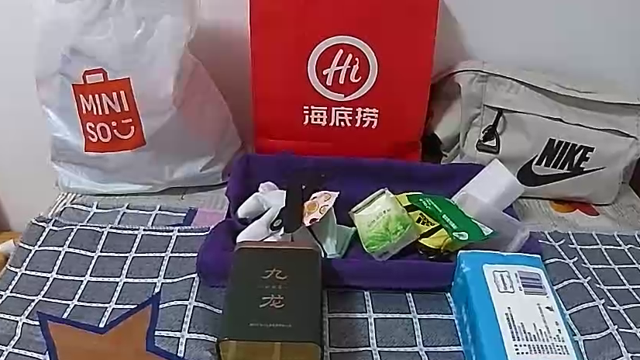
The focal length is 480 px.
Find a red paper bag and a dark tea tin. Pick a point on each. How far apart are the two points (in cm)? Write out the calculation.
Red paper bag: pixel (344, 72), depth ≈ 56.1 cm
Dark tea tin: pixel (272, 320), depth ≈ 35.4 cm
Difference across the image ≈ 27.7 cm
Depth difference = 56.1 - 35.4 = 20.7 cm
Straight-line distance = √(difference across the image² + depth difference²) = √(27.7² + 20.7²) = 34.6 cm
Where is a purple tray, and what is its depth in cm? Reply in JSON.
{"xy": [247, 181], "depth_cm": 58.6}
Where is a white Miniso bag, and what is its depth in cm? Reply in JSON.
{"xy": [123, 80], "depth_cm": 46.6}
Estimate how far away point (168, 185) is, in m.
0.576
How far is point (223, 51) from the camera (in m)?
0.650
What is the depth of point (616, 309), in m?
0.460
